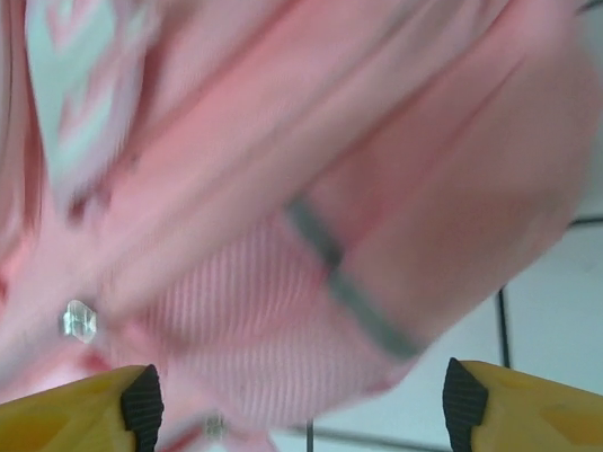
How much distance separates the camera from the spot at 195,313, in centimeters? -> 15.8 centimeters.
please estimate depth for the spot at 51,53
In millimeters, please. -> 182 millimeters.
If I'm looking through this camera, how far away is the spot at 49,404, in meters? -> 0.072 meters.
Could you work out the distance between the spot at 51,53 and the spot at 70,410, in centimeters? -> 16.6 centimeters.
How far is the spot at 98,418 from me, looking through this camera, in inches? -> 2.7 inches.
